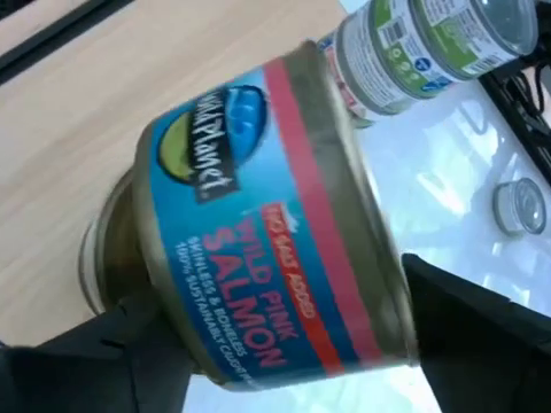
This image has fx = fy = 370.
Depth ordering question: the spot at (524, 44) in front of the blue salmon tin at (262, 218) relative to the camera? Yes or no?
No
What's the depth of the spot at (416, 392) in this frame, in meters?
0.433 m
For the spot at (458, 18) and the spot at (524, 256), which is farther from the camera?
The spot at (524, 256)
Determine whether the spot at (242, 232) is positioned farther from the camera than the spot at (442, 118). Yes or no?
No
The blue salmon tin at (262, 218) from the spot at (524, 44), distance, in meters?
0.251 m
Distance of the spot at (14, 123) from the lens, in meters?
0.225 m
